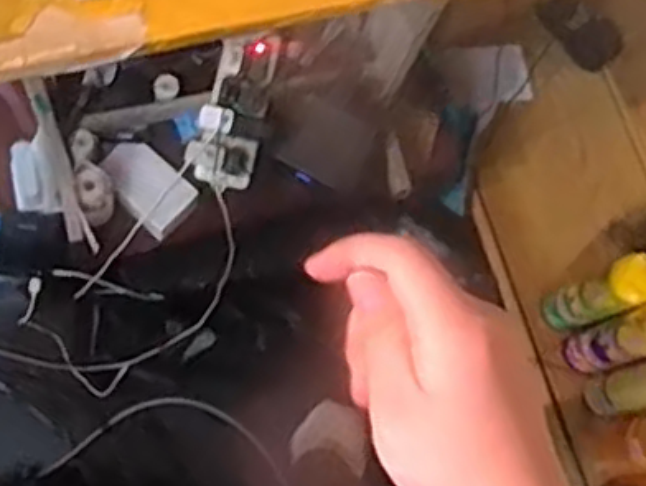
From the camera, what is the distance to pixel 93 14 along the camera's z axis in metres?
0.53

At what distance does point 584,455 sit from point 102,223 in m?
0.76

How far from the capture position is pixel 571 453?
1.41 meters

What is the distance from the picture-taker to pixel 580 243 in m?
1.48

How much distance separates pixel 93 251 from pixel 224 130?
238 millimetres

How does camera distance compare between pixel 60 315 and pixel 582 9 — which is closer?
pixel 60 315

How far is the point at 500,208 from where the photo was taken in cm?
149.3

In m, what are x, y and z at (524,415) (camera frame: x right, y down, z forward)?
(0.075, 0.065, 0.367)

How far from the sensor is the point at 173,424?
4.970ft

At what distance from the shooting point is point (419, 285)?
0.37 m

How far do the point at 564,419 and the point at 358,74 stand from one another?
586 millimetres

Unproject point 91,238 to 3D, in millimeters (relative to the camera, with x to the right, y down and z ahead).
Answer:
(-307, -6, 1192)

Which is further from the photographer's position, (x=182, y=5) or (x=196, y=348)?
(x=196, y=348)

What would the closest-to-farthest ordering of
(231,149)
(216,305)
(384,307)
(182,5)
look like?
(384,307), (182,5), (231,149), (216,305)

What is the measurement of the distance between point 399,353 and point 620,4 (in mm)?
1308

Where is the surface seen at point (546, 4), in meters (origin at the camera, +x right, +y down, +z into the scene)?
(0.374, -0.405, 1.572)

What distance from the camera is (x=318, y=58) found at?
1.27 metres

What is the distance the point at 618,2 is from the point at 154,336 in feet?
3.00

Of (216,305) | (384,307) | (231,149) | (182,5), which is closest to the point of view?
(384,307)

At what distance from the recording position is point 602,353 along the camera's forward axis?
52.27 inches

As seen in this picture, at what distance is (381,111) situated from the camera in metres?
1.28

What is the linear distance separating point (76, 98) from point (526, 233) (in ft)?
2.38
